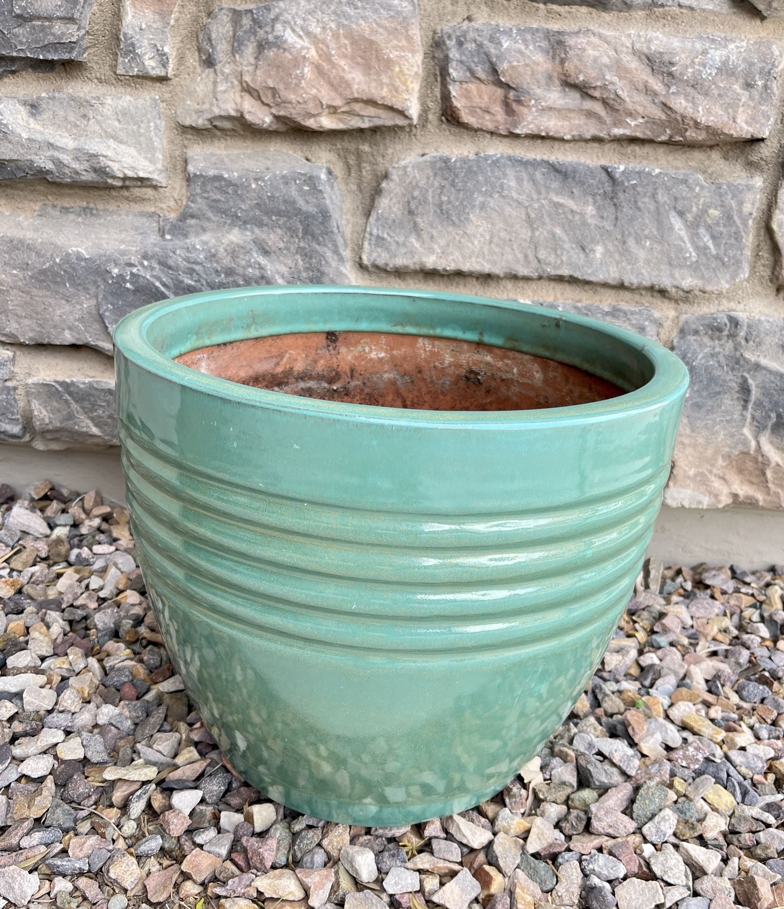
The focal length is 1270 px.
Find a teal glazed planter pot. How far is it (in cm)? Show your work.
Location: (387, 546)
Opposite edges: (133, 523), (637, 565)
Size in the image = √((637 − 133)² + (565 − 523)²) = 506 px
Physical size ≈ 34.8 cm
Depth = focal length × physical size / size in the image = 1270 × 34.8 / 506 = 87.3 cm
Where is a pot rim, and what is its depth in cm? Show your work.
Location: (227, 389)
Opposite edges: (113, 339), (686, 385)
Size in the image = √((686 − 113)² + (385 − 339)²) = 575 px
Physical size ≈ 39.1 cm
Depth = focal length × physical size / size in the image = 1270 × 39.1 / 575 = 86.4 cm
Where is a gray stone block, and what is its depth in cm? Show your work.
Location: (562, 223)
Opposite edges: (371, 212), (750, 231)
Size in the image = √((750 − 371)² + (231 − 212)²) = 379 px
Physical size ≈ 38.1 cm
Depth = focal length × physical size / size in the image = 1270 × 38.1 / 379 = 127.7 cm
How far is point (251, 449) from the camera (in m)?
0.83
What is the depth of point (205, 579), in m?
0.89
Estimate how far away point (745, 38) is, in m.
1.22
